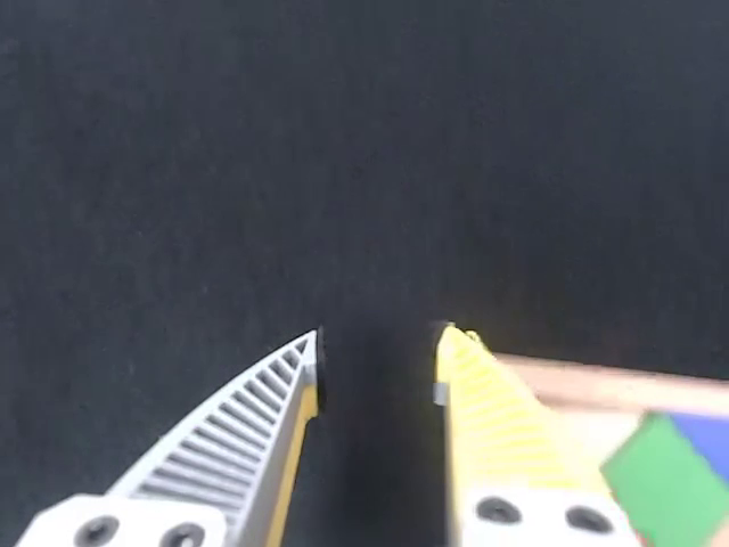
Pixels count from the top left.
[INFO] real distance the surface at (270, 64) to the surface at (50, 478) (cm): 16.8
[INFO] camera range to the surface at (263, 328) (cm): 17.4
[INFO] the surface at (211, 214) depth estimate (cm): 18.7
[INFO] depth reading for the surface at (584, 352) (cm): 18.7
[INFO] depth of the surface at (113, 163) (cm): 19.0
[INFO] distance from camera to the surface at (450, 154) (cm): 21.1
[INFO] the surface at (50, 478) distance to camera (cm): 15.0
